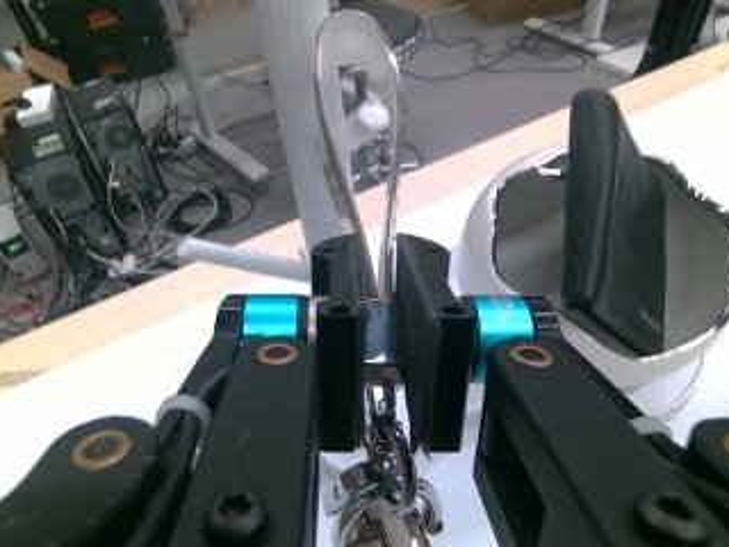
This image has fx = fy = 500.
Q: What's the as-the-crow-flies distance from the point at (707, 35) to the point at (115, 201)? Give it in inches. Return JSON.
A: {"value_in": 87.5}
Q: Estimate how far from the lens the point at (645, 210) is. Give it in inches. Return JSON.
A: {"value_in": 10.2}
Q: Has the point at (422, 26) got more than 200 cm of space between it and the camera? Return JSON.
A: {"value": false}
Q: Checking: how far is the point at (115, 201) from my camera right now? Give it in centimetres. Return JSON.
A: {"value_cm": 139.6}
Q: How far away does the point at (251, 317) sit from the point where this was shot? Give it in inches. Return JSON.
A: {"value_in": 3.5}
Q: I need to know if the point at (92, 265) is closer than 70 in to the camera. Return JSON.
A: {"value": true}
